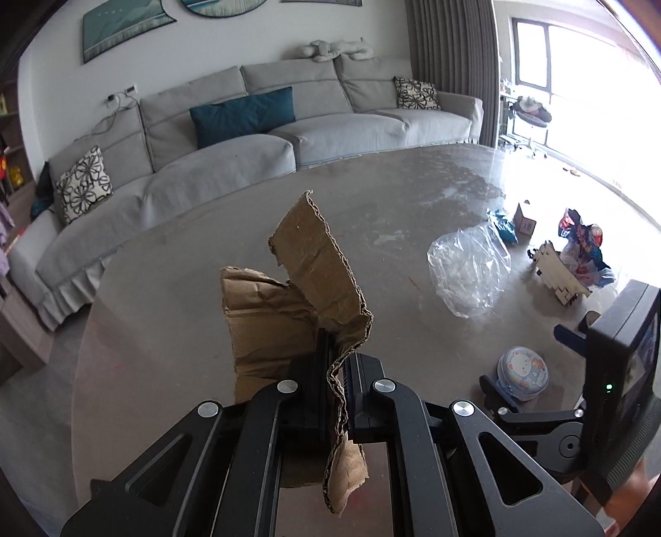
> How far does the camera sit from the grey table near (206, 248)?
39.7 centimetres
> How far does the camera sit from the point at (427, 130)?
144.6 centimetres
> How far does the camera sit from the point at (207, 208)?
53.1 centimetres
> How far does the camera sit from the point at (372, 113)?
160.3 centimetres
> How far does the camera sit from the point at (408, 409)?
6.3 centimetres
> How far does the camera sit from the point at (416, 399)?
6.7 centimetres
